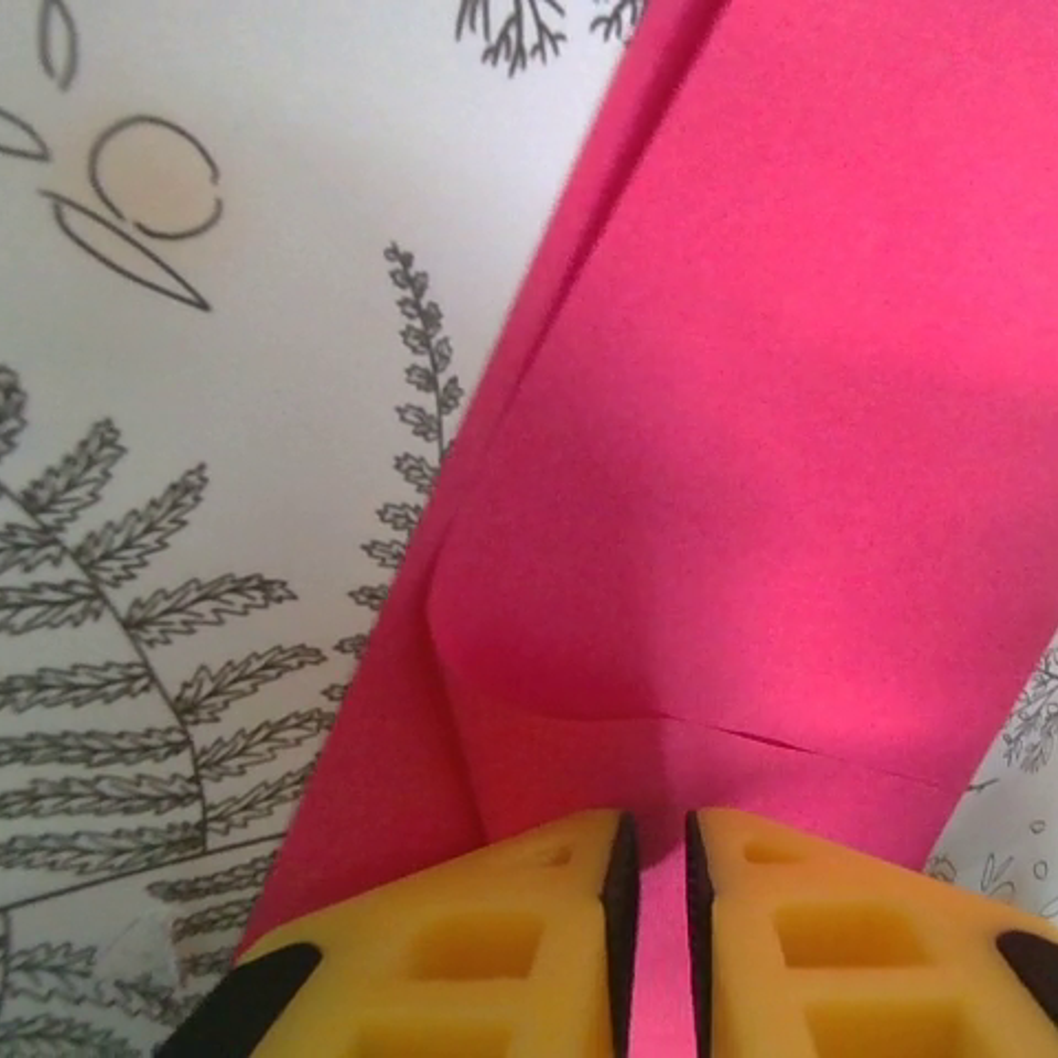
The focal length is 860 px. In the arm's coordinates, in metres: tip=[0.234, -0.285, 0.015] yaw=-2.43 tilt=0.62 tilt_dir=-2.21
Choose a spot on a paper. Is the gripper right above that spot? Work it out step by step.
Paper: pixel (856, 395)
Where the gripper would land: (643, 830)
Gap right in the picture ≈ 0.026 m
Gap up in the picture ≈ 0.046 m
Picture right, in the arm's axes = (cos(yaw), sin(yaw)) = (cos(-2.43), sin(-2.43)) = (-0.757, -0.653)
Picture up, in the arm's axes = (-sin(yaw), cos(yaw)) = (0.653, -0.757)
Move = gap right × picture right + gap up × picture up = 0.026 × (-0.757, -0.653) + 0.046 × (0.653, -0.757) = (0.010, -0.052) m
Goal = tip + move = (0.234, -0.285) + (0.010, -0.052) = (0.244, -0.337) m
Distance to move = √(0.010² + (-0.052)²) = 0.053 m
Lined up (within 0.02 m)? 0.053 ≥ 0.02, so no
